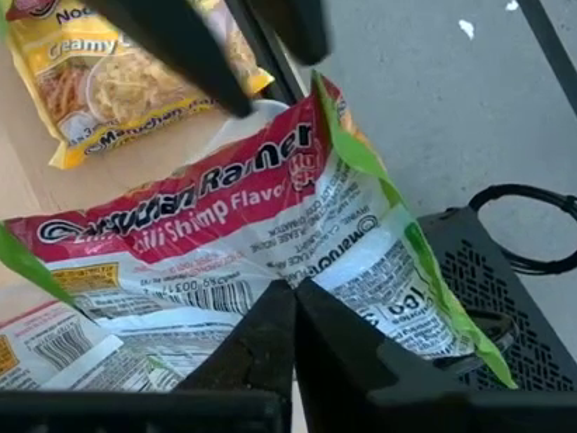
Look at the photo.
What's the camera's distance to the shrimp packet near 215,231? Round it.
~0.11 meters
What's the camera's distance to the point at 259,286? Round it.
~0.11 meters
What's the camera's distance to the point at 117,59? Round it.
~0.25 meters
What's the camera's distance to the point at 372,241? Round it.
~0.11 meters
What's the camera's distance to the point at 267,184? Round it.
~0.11 meters
